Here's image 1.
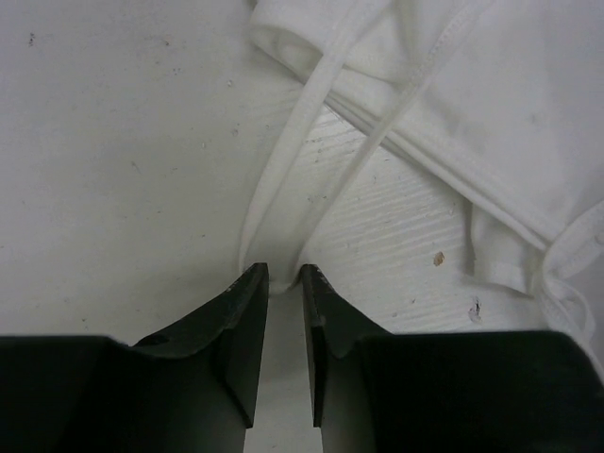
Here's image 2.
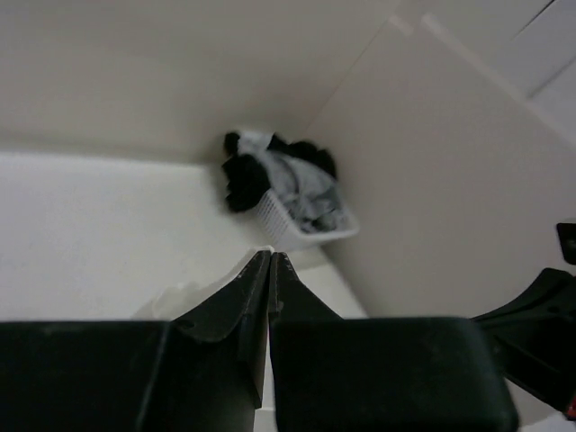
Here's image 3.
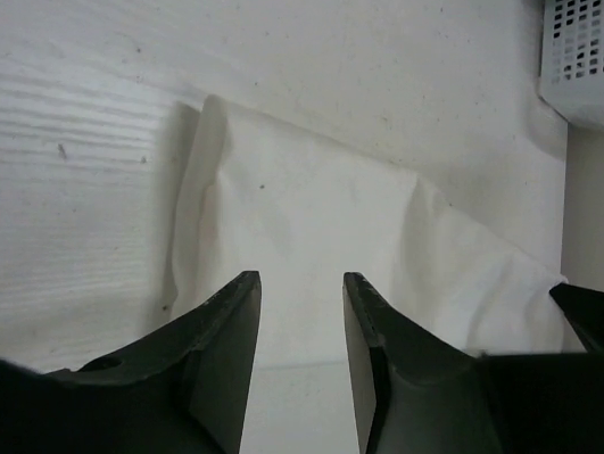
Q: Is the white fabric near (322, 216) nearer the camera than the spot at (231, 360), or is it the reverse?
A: the spot at (231, 360)
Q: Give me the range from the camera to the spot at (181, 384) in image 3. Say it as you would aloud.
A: seven centimetres
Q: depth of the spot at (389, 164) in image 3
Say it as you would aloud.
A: twenty-eight centimetres
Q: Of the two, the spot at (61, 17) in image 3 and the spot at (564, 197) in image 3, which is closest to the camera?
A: the spot at (61, 17) in image 3
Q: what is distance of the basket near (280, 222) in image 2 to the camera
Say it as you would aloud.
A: seventy-eight centimetres
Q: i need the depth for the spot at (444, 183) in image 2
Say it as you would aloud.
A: seventy-seven centimetres
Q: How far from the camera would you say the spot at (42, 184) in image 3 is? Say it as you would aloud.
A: fifteen centimetres
